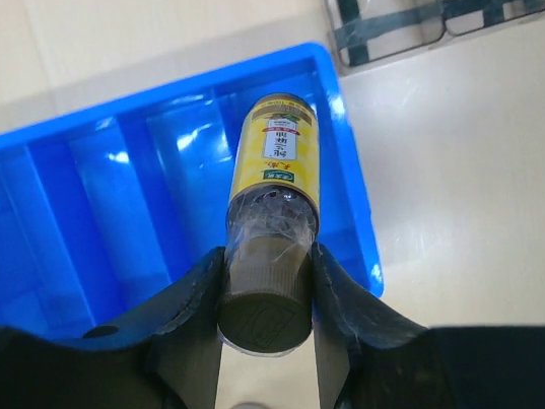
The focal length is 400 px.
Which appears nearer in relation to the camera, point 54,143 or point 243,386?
point 54,143

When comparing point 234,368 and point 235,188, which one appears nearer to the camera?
point 235,188

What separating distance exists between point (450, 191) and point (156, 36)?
30.3 centimetres

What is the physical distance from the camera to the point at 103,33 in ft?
1.20

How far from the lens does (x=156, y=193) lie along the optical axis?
0.36m

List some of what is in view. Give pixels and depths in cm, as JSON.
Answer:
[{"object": "blue bin", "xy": [99, 190], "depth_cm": 39.3}, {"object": "slim yellow-labelled bottle", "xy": [273, 164], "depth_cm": 15.9}]

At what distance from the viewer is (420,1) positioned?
32.6 centimetres

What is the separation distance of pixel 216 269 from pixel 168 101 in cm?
22.3

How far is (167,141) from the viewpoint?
37.6 cm

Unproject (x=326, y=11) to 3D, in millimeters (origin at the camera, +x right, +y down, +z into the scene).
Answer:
(47, -167, 344)

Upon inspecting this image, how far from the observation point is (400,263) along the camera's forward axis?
38.4 centimetres

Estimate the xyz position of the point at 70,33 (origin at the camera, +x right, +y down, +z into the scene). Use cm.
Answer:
(-18.5, -15.6, 36.9)

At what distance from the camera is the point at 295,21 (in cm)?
34.8

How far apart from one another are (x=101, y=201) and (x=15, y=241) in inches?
3.70

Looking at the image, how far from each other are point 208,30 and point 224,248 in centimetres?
27.9

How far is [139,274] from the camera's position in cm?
40.8

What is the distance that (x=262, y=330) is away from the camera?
0.12m

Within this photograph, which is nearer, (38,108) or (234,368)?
(38,108)
